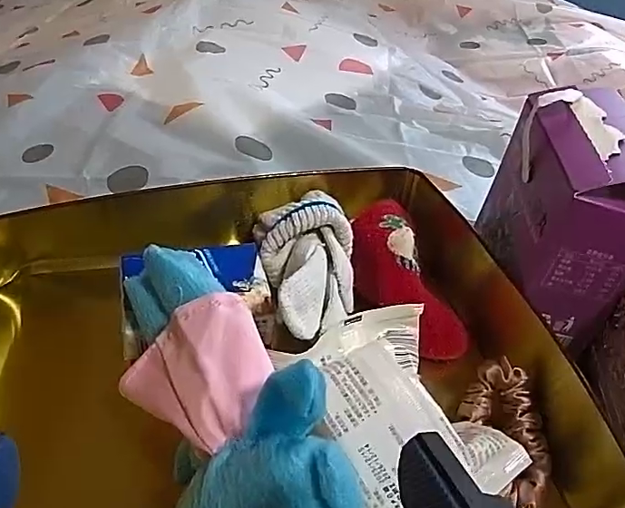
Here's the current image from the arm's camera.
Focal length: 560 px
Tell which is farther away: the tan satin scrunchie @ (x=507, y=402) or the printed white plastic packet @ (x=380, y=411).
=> The tan satin scrunchie.
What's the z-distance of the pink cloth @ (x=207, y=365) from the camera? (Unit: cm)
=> 19.9 centimeters.
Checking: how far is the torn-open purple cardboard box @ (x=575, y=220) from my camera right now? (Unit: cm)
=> 23.9 centimeters.
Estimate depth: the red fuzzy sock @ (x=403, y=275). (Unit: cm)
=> 29.5 centimeters.
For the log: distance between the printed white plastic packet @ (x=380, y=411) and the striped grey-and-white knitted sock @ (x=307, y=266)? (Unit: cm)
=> 7.9 centimeters.
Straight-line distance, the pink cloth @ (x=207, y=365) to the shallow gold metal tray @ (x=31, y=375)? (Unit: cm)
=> 11.9 centimeters.
